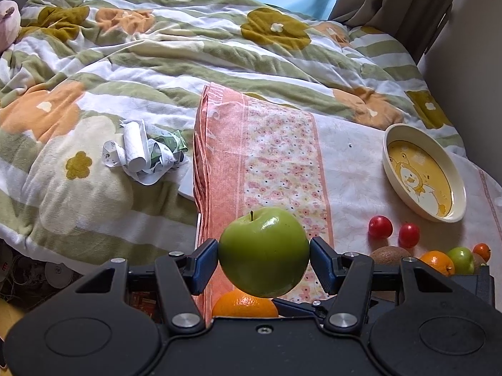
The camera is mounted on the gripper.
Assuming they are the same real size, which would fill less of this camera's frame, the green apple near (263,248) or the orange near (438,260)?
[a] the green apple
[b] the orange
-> b
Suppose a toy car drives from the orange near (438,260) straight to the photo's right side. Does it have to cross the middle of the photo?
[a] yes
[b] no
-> b
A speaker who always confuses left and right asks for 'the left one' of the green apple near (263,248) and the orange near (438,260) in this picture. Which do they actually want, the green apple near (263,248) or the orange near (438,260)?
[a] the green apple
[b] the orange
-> b
